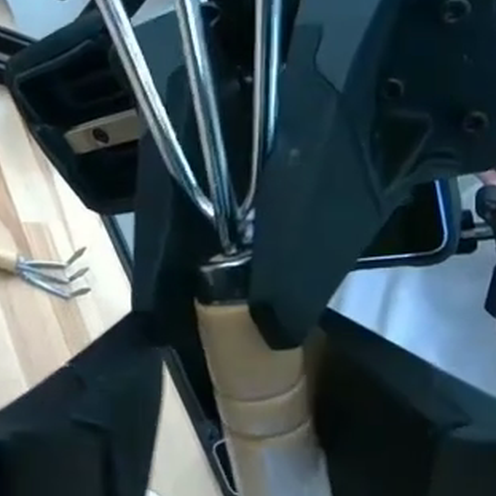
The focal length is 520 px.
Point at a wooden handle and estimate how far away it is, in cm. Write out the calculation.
Location: (257, 373)
Edges: (222, 419), (308, 398)
Apparent size = √((308 − 222)² + (419 − 398)²) = 89 px
Real size ≈ 1.5 cm
Distance = focal length × real size / apparent size = 520 × 1.5 / 89 = 8.8 cm
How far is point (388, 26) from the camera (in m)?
0.09
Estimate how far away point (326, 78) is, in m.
0.08
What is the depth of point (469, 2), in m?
0.09
